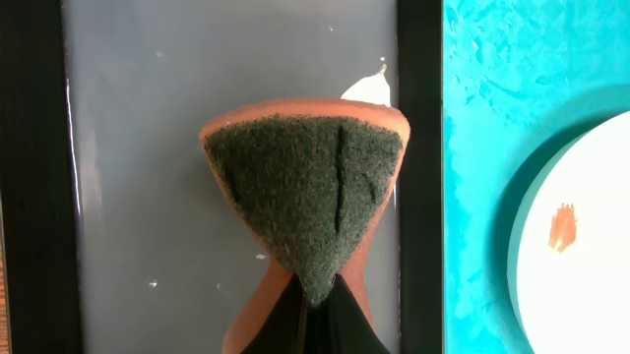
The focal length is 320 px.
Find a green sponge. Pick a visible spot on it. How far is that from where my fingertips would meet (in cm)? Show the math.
Where the fingertips would meet: pixel (312, 291), depth ≈ 9.5 cm
Green sponge: pixel (305, 167), depth ≈ 8.4 cm
Forward = object depth - fingertip depth = 8.4 - 9.5 = -1.1 cm
Right of the fingertips ≈ -0.2 cm
Down from the fingertips ≈ -3.6 cm
Straight-line distance = √(forward² + right² + down²) = √((-1.1)² + (-0.2)² + (-3.6)²) = 3.8 cm
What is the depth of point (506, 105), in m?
0.191
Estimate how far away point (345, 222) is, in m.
0.089
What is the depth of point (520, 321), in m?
0.196
